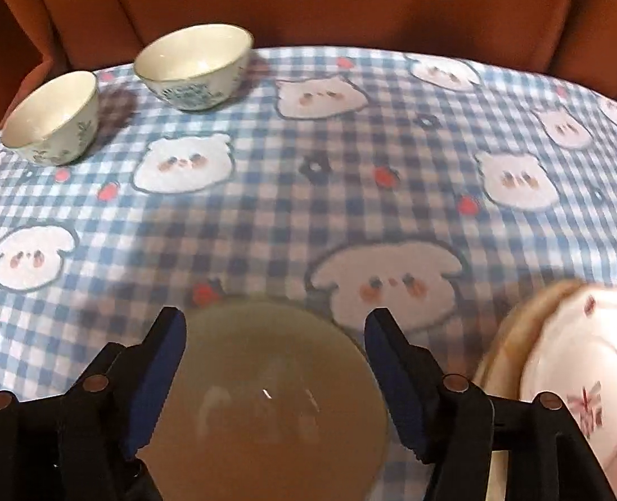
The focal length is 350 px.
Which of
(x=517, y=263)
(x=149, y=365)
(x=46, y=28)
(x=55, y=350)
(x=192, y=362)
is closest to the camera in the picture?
(x=149, y=365)

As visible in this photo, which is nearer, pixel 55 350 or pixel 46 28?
pixel 55 350

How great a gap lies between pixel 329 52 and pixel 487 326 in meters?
0.368

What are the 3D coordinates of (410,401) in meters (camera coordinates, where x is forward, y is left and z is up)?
(0.080, -0.027, -0.038)

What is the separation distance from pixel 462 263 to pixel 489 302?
39mm

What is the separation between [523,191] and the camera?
0.297m

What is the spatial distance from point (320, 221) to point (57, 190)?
279 millimetres

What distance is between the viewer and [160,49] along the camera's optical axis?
1.034 feet

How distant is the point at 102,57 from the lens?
1.265ft

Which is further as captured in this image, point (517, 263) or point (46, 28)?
point (46, 28)

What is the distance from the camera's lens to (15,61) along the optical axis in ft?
1.200

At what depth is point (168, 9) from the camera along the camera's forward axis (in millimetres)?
340

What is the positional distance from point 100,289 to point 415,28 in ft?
1.538

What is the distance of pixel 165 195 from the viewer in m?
0.289

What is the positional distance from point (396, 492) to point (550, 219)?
0.276 meters

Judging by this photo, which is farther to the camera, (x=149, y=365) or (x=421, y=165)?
(x=421, y=165)

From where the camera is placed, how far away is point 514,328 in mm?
189

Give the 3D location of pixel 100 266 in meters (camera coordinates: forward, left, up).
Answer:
(0.254, 0.173, -0.016)

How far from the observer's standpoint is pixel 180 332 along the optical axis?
106 mm

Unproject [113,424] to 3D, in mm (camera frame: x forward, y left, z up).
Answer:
(64, 44, -41)

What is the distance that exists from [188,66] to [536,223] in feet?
1.332

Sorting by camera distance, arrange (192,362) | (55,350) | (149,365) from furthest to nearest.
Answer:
(55,350), (192,362), (149,365)

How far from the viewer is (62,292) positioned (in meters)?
0.240
